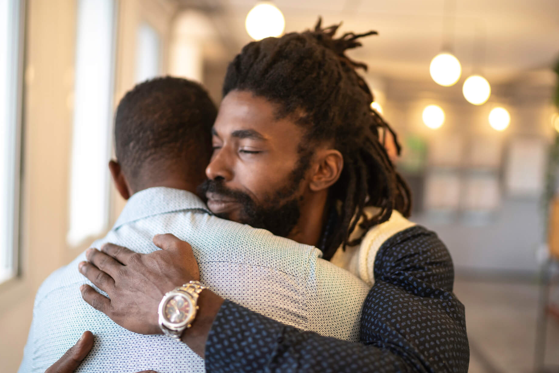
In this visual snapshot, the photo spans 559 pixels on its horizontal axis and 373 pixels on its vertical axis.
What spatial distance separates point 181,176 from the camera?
1269 millimetres

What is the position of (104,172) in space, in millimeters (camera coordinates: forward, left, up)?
(3431, 1221, 95)

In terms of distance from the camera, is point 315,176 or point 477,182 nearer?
point 315,176

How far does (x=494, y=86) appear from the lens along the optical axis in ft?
27.9

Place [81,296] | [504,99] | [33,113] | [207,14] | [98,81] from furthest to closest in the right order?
[504,99] → [207,14] → [98,81] → [33,113] → [81,296]

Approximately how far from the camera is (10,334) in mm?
2026

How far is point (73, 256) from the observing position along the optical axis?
108 inches

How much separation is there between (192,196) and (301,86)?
454mm

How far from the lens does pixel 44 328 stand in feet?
3.34

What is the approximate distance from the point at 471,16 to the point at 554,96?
1.21 meters

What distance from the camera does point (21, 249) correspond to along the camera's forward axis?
2090 mm

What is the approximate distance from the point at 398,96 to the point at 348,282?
7.97m

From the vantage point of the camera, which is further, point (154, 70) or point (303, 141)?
point (154, 70)

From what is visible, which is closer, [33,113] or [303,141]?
[303,141]

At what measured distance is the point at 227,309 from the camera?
2.84ft

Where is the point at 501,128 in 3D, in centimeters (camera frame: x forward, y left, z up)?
(623, -275, 72)

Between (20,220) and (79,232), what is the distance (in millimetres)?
1137

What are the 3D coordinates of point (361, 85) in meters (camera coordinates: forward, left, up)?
(1.67, -0.28, 0.34)

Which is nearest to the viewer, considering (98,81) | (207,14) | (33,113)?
(33,113)

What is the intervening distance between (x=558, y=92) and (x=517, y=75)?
4.25 metres

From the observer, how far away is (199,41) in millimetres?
5458

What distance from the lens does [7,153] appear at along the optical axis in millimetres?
1966

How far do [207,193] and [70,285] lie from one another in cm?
39
